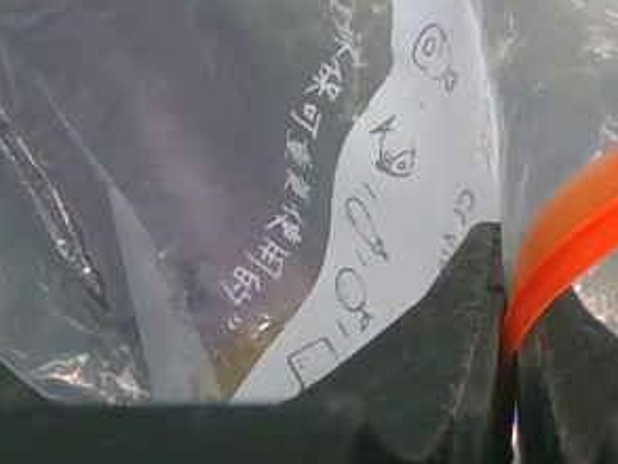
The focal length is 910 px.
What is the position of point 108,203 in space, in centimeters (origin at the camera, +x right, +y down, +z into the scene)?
(-5.7, -0.9, 29.3)

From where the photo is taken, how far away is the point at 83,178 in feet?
0.967

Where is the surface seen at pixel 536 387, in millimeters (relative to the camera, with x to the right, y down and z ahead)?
(21, 14, 84)

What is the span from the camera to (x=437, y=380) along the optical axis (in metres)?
0.084

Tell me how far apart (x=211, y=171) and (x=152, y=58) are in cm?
3.8

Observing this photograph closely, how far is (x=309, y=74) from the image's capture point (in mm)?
254

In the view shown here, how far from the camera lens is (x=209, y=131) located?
274 millimetres

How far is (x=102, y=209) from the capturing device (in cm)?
29.4

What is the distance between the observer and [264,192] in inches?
10.58

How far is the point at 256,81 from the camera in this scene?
26.4 cm

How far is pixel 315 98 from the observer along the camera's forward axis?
0.254 metres

